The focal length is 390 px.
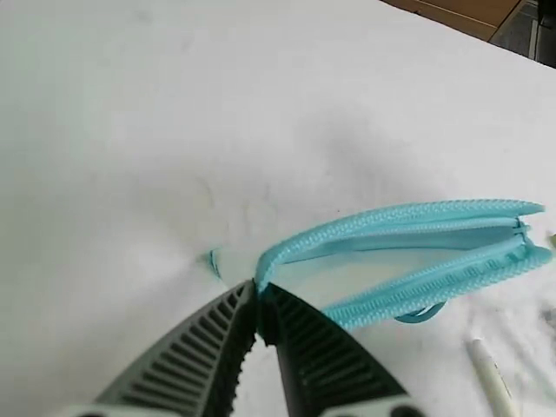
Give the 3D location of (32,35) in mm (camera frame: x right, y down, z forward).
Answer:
(-248, -176, 395)

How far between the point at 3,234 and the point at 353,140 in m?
0.32

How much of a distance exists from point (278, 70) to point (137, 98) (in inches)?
5.73

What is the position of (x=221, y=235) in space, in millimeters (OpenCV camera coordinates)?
(-49, 23, 338)

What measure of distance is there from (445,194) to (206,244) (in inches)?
9.12

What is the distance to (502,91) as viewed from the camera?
442 millimetres

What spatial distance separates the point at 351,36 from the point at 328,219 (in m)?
0.23

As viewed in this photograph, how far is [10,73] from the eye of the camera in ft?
1.23

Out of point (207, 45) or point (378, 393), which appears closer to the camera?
point (378, 393)

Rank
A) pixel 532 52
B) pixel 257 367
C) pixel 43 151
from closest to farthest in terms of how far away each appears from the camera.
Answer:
pixel 257 367 < pixel 43 151 < pixel 532 52

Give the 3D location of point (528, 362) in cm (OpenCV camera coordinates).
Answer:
(20.8, 12.7, 32.6)

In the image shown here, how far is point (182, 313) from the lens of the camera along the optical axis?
0.31 meters

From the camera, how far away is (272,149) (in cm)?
37.7

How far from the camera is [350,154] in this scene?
0.39 meters

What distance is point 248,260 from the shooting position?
33.2 cm

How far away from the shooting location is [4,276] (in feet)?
1.00

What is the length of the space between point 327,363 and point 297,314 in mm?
22

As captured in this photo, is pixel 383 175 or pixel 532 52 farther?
pixel 532 52

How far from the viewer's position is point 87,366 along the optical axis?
28.8cm

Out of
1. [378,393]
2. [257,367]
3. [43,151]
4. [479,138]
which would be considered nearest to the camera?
[378,393]

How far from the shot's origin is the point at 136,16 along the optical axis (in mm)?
420

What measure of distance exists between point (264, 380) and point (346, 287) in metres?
0.09

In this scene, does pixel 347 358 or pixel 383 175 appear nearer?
pixel 347 358
